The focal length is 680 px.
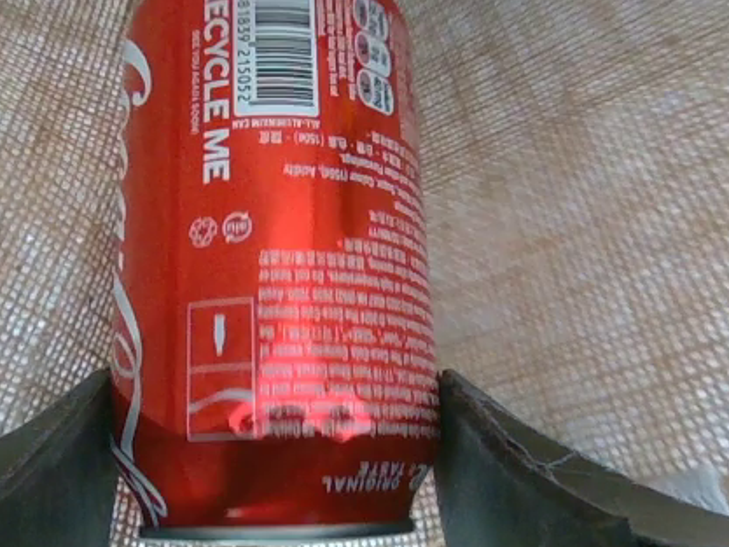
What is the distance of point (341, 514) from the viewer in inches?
4.21

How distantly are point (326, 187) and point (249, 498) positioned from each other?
0.180 ft

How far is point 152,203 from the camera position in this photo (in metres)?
0.12

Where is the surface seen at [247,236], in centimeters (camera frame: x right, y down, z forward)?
(-2.0, -0.6, 11.7)

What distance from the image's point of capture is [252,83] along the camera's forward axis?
124 millimetres

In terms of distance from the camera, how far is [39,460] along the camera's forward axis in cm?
8.9

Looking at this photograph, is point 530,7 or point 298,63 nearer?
point 298,63

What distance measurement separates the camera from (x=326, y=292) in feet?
0.38

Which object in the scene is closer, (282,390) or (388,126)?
(282,390)

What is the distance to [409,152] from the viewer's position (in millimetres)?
141

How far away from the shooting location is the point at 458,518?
4.76 inches

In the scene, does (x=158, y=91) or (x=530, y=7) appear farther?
(x=530, y=7)

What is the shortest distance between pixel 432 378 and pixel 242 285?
0.133 feet

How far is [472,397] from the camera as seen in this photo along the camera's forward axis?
125 millimetres

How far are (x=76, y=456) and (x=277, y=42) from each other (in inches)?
3.18

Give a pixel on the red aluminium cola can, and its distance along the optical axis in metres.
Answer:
(270, 245), 0.117 metres

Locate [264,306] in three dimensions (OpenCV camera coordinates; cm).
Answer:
(-1.7, 0.6, 11.3)
